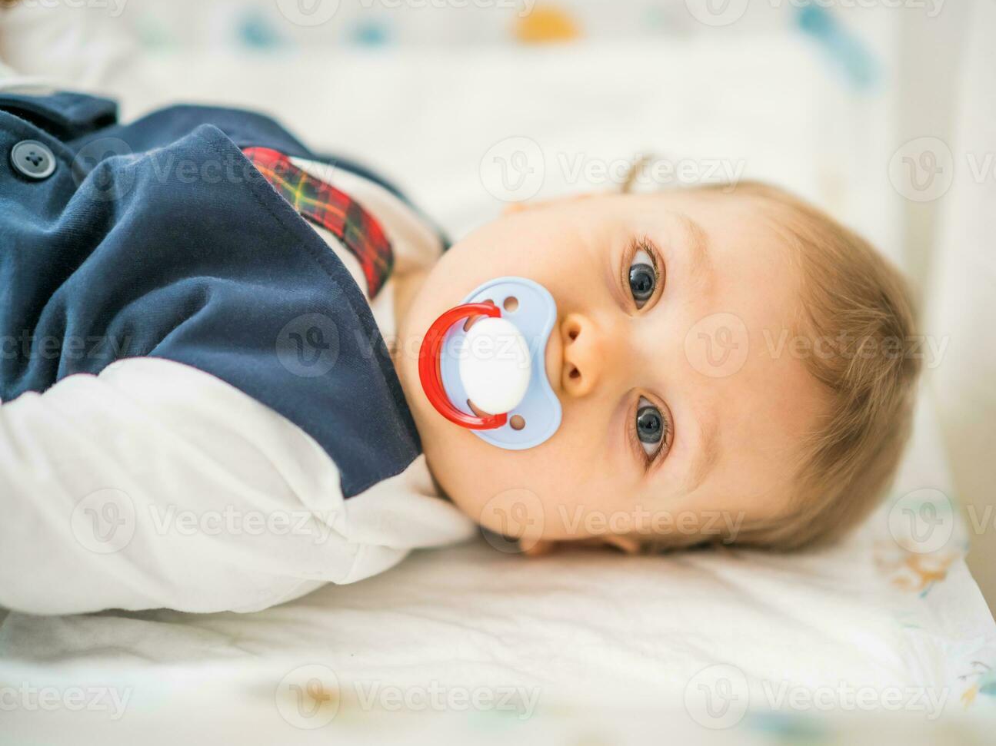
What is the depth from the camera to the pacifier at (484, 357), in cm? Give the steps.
Edge pixels: (504, 278), (504, 449)
Physical size across the view ≈ 4.8 cm
Apparent size = 449 − 278 = 171 px
Focal length ≈ 2080 px
Depth = focal length × physical size / apparent size = 2080 × 4.8 / 171 = 58.4 cm
